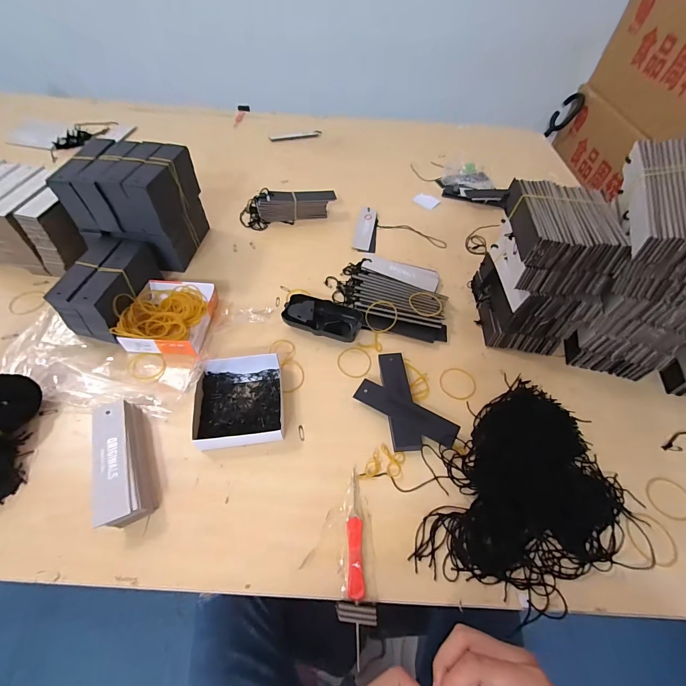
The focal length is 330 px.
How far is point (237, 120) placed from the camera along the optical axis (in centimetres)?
91.5

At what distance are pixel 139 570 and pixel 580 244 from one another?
1.723 feet

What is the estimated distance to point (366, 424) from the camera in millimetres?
402

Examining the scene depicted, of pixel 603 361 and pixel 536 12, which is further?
pixel 536 12

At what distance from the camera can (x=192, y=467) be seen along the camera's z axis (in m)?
0.36

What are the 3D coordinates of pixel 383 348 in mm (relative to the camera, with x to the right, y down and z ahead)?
(57, 8, 468)

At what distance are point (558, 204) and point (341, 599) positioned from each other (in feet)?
1.53

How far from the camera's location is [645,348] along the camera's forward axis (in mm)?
407

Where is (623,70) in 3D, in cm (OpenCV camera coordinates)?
(87.4, -85.2, 104.1)

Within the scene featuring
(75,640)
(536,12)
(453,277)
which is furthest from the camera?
(536,12)

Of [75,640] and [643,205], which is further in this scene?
[75,640]

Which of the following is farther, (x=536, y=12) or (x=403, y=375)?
(x=536, y=12)

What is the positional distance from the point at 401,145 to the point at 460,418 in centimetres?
75.0

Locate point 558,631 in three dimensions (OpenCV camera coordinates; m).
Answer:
(0.509, 0.683, 0.789)

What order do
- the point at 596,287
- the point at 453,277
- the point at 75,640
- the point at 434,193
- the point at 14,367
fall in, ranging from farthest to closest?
the point at 75,640
the point at 434,193
the point at 453,277
the point at 14,367
the point at 596,287

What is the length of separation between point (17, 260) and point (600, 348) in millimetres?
828

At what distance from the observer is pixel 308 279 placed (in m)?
0.55

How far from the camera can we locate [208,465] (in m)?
0.37

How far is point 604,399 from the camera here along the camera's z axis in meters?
0.43

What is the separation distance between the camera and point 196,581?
303mm

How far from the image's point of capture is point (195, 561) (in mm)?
313

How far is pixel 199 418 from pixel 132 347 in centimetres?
14.5

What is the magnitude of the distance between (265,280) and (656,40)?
133.2 cm
